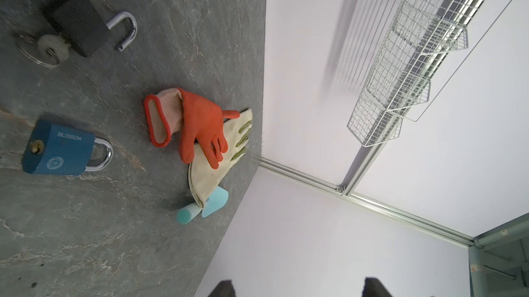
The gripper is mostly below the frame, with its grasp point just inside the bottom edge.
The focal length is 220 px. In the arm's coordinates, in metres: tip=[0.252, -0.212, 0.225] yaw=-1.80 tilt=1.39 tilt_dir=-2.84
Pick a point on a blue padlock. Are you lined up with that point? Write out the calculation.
Blue padlock: at (59, 149)
Going straight down, the gripper lands: left of the image
Error right in the image: about 0.007 m
Error up in the image: about -0.071 m
Image right, in the arm's axes = (cos(yaw), sin(yaw)) = (cos(-1.80), sin(-1.80)) = (-0.227, -0.974)
Image up, in the arm's axes = (-sin(yaw), cos(yaw)) = (0.974, -0.227)
Move = error right * image right + error up * image up = 0.007 * (-0.227, -0.974) + (-0.071) * (0.974, -0.227) = (-0.071, 0.009) m
Target = tip + move = (0.252, -0.212) + (-0.071, 0.009) = (0.181, -0.203) m
Distance to move = sqrt((-0.071)^2 + 0.009^2) = 0.072 m
Lined up (within 0.02 m)? 0.072 >= 0.02, so no
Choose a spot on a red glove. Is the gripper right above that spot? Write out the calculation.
Red glove: at (202, 127)
Going straight down, the gripper lands: left of the image
Error right in the image: about 0.077 m
Error up in the image: about -0.229 m
Image right, in the arm's axes = (cos(yaw), sin(yaw)) = (cos(-1.80), sin(-1.80)) = (-0.227, -0.974)
Image up, in the arm's axes = (-sin(yaw), cos(yaw)) = (0.974, -0.227)
Move = error right * image right + error up * image up = 0.077 * (-0.227, -0.974) + (-0.229) * (0.974, -0.227) = (-0.241, -0.023) m
Target = tip + move = (0.252, -0.212) + (-0.241, -0.023) = (0.011, -0.235) m
Distance to move = sqrt((-0.241)^2 + (-0.023)^2) = 0.242 m
Lined up (within 0.02 m)? 0.242 >= 0.02, so no
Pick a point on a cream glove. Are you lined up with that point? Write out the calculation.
Cream glove: at (204, 177)
Going straight down, the gripper lands: left of the image
Error right in the image: about 0.001 m
Error up in the image: about -0.345 m
Image right, in the arm's axes = (cos(yaw), sin(yaw)) = (cos(-1.80), sin(-1.80)) = (-0.227, -0.974)
Image up, in the arm's axes = (-sin(yaw), cos(yaw)) = (0.974, -0.227)
Move = error right * image right + error up * image up = 0.001 * (-0.227, -0.974) + (-0.345) * (0.974, -0.227) = (-0.336, 0.077) m
Target = tip + move = (0.252, -0.212) + (-0.336, 0.077) = (-0.084, -0.135) m
Distance to move = sqrt((-0.336)^2 + 0.077^2) = 0.345 m
Lined up (within 0.02 m)? 0.345 >= 0.02, so no
